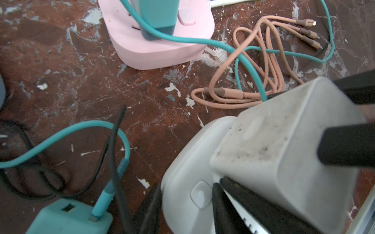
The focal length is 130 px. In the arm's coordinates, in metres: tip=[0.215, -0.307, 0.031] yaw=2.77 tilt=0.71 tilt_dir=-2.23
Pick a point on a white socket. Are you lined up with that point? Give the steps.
White socket: pixel (188, 182)
Spot straight below the gripper: (185, 192)
Offset right in the image ≈ 0.002 m
Offset up in the image ≈ 0.006 m
Image right, in the arm's axes = (cos(yaw), sin(yaw)) = (cos(2.77), sin(2.77)) = (-0.932, 0.363)
Image up, in the arm's axes = (-sin(yaw), cos(yaw)) = (-0.363, -0.932)
Move = offset right × image right + offset up × image up = 0.002 × (-0.932, 0.363) + 0.006 × (-0.363, -0.932) = (-0.004, -0.005) m
Goal = tip + move = (0.215, -0.307) + (-0.004, -0.005) = (0.211, -0.312) m
Length of the move = √((-0.004)² + (-0.005)²) = 0.006 m
Lined up (within 0.02 m)? 0.006 < 0.02, so yes
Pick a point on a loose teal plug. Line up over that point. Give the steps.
Loose teal plug: pixel (69, 216)
Spot straight below the gripper: (185, 192)
Offset right in the image ≈ -0.072 m
Offset up in the image ≈ -0.010 m
Image right, in the arm's axes = (cos(yaw), sin(yaw)) = (cos(2.77), sin(2.77)) = (-0.932, 0.363)
Image up, in the arm's axes = (-sin(yaw), cos(yaw)) = (-0.363, -0.932)
Move = offset right × image right + offset up × image up = -0.072 × (-0.932, 0.363) + (-0.010) × (-0.363, -0.932) = (0.071, -0.017) m
Goal = tip + move = (0.215, -0.307) + (0.071, -0.017) = (0.286, -0.324) m
Length of the move = √(0.071² + (-0.017)²) = 0.073 m
Lined up already (within 0.02 m)? 0.073 ≥ 0.02, so no
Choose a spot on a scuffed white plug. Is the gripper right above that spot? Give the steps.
Scuffed white plug: pixel (284, 151)
Spot straight below the gripper: (185, 192)
Offset right in the image ≈ 0.021 m
Offset up in the image ≈ 0.028 m
Image right, in the arm's axes = (cos(yaw), sin(yaw)) = (cos(2.77), sin(2.77)) = (-0.932, 0.363)
Image up, in the arm's axes = (-sin(yaw), cos(yaw)) = (-0.363, -0.932)
Move = offset right × image right + offset up × image up = 0.021 × (-0.932, 0.363) + 0.028 × (-0.363, -0.932) = (-0.030, -0.018) m
Goal = tip + move = (0.215, -0.307) + (-0.030, -0.018) = (0.185, -0.325) m
Length of the move = √((-0.030)² + (-0.018)²) = 0.035 m
Lined up (within 0.02 m)? 0.035 ≥ 0.02, so no
